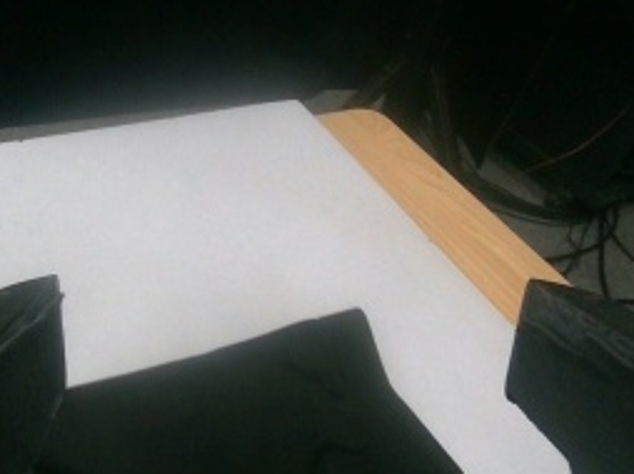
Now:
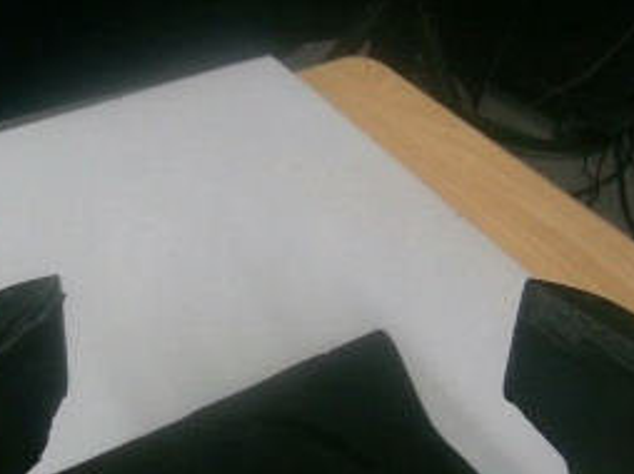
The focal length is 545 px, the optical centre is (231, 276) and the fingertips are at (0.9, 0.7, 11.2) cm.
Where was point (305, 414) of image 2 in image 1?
[294, 360]
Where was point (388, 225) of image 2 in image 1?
[373, 240]
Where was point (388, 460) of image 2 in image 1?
[351, 398]
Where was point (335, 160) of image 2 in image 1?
[339, 187]
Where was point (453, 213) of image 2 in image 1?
[426, 238]
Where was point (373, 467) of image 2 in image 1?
[339, 401]
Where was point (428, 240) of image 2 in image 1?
[403, 255]
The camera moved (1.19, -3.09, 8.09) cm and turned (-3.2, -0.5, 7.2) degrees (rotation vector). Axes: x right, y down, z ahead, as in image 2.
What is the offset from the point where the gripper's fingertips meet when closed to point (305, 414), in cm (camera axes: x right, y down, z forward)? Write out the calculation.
Same point in image 1: (294, 360)
Lens distortion: small
Without the rotation = (294, 360) rotated by (3.2, 0.5, -7.2) degrees = (306, 320)
Disparity in y = 320 - 414 = -94 px
Pixels from centre = 320 - 276 = 44 px
Depth = (focal length * move down - pixels from centre * move ahead) / disparity = (545 * (-3.09) - 44 * 8.09) / (-94) = (-1684.05 - 355.96) / (-94) = -2040.01 / (-94) = 21.7 cm
Right of the camera = (x - centre x) * depth / focal length = (305 - 231) * 21.7 / 545 = 2.9 cm
Down from the camera = (y - centre y) * depth / focal length = (414 - 276) * 21.7 / 545 = 5.5 cm
Offset = (right, down, depth) - fingertips = (2.9, 5.5, 21.7) - (0.9, 0.7, 11.2) = (2.0, 4.8, 10.5) cm
Between the fingers? no
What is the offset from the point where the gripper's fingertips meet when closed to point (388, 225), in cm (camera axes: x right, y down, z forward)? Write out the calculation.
Same point in image 1: (373, 240)
Lens distortion: small
Without the rotation = (373, 240) rotated by (3.2, 0.5, -7.2) degrees = (371, 191)
Disparity in y = 191 - 225 = -34 px
Pixels from centre = 191 - 276 = -85 px
Depth = (focal length * move down - pixels from centre * move ahead) / disparity = (545 * (-3.09) - (-85) * 8.09) / (-34) = (-1684.05 - (-687.65)) / (-34) = -996.4 / (-34) = 29.3 cm
Right of the camera = (x - centre x) * depth / focal length = (388 - 231) * 29.3 / 545 = 8.4 cm
Down from the camera = (y - centre y) * depth / focal length = (225 - 276) * 29.3 / 545 = -2.7 cm
Offset = (right, down, depth) - fingertips = (8.4, -2.7, 29.3) - (0.9, 0.7, 11.2) = (7.5, -3.4, 18.1) cm
Between the fingers? no
